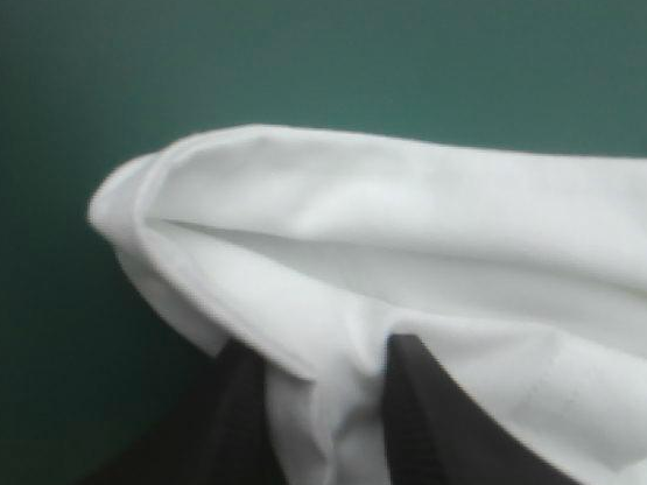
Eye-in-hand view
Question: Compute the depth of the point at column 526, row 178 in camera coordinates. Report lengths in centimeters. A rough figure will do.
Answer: Somewhere near 12 cm.

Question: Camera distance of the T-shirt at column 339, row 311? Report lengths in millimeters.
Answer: Looks like 113 mm.

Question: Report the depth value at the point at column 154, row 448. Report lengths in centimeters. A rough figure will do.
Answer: I'd estimate 8 cm.

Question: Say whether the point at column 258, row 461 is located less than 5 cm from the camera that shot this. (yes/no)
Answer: no

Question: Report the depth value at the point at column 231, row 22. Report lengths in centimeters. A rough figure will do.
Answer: It's 13 cm away.

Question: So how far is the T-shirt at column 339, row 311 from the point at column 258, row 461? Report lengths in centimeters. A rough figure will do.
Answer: roughly 3 cm

